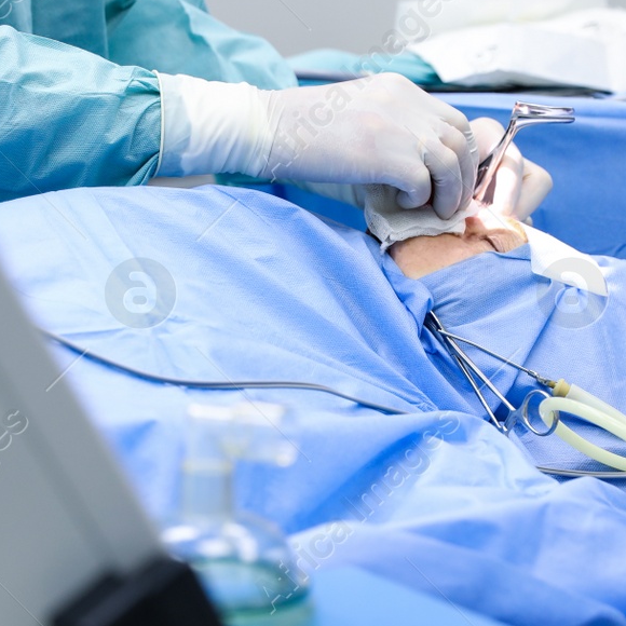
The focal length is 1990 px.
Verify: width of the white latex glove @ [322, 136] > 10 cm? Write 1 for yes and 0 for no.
0
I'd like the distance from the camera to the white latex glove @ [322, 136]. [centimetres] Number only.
164
